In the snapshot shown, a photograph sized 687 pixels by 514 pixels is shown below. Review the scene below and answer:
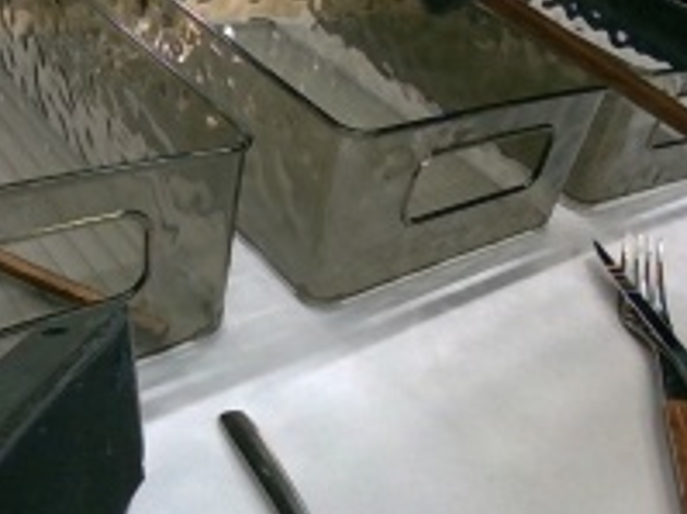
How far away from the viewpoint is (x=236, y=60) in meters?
0.278

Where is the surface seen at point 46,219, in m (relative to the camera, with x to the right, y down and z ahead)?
(-0.075, -0.009, 0.194)

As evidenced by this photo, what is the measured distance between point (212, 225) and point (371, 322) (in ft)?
0.269

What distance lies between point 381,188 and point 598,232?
0.162 meters

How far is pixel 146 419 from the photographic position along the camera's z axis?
0.756 ft

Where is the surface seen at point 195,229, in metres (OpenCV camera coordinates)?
(-0.044, -0.008, 0.229)

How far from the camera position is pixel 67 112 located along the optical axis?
33.1 centimetres

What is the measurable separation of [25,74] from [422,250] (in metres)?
0.206

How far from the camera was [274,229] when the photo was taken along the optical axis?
29.1 centimetres

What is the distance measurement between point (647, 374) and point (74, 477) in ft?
0.870

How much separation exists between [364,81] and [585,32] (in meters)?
0.178

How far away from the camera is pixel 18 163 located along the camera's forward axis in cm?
32.2

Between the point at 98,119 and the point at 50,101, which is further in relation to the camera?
the point at 50,101

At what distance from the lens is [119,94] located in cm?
28.7

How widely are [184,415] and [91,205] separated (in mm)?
74

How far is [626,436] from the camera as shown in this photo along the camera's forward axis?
0.262 metres

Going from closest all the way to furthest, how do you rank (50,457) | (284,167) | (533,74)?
(50,457), (284,167), (533,74)

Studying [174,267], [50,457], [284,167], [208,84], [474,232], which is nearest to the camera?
[50,457]

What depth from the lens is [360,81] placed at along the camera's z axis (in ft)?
1.521

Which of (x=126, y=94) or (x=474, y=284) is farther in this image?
(x=474, y=284)

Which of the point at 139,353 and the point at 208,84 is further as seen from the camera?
the point at 208,84

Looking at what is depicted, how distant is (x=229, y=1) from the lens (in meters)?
0.496

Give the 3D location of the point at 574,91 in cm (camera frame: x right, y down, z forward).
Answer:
(9.6, -6.9, 31.1)
